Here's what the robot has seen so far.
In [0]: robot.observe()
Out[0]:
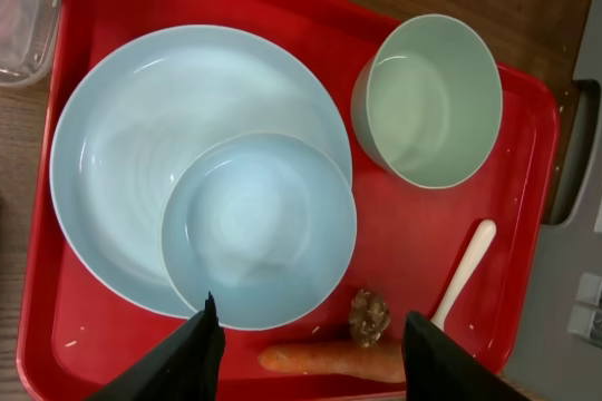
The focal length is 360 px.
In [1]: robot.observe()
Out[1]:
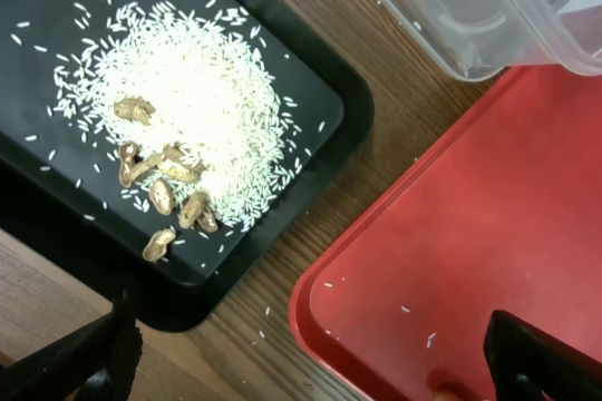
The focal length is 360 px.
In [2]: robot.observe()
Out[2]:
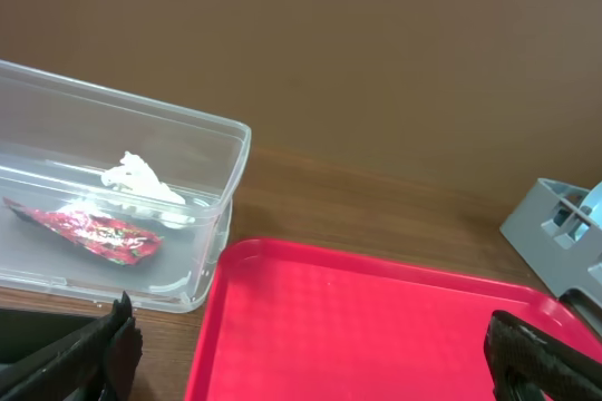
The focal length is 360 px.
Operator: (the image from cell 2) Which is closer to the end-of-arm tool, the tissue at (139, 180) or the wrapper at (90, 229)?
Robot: the wrapper
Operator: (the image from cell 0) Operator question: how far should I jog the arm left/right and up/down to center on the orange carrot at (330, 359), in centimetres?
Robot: 1.4 cm to the right / 16.0 cm down
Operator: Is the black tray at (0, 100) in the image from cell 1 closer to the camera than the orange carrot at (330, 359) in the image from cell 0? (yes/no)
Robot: yes
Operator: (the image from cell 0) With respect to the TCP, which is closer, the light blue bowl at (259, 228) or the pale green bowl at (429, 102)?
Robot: the light blue bowl
